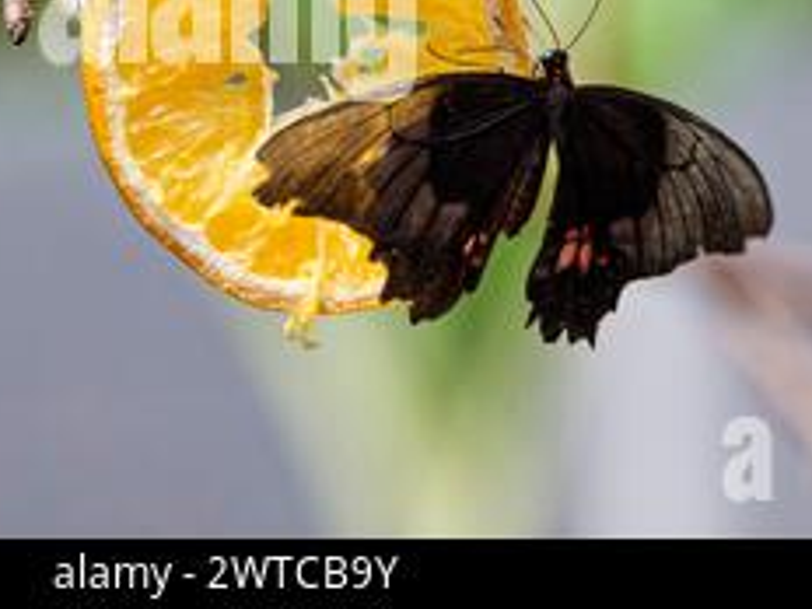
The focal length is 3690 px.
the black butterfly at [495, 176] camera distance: 22.0 inches
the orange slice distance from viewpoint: 23.0 inches
